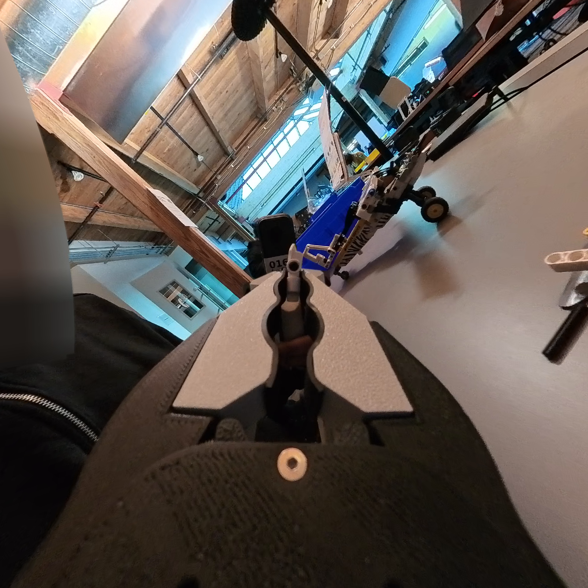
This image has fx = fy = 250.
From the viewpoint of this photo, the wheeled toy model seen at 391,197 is 34.3 cm away.
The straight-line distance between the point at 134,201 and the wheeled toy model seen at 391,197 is 218.2 cm.
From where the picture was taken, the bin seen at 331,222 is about 59.3 cm away.
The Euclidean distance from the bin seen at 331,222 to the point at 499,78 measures 245.2 cm.
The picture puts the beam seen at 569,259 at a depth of 12.1 cm.
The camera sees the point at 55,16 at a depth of 141.9 cm.
